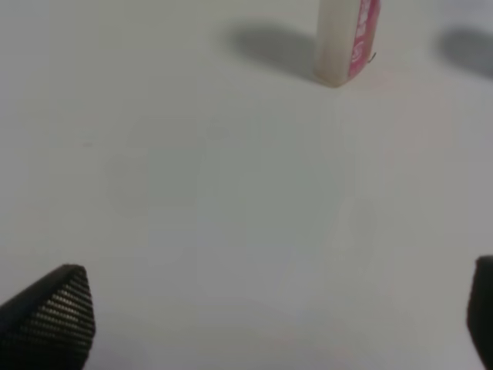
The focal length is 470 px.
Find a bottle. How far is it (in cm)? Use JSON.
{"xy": [347, 39], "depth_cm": 42.7}
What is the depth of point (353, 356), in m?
0.30
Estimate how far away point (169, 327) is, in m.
0.32
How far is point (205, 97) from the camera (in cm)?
47.4
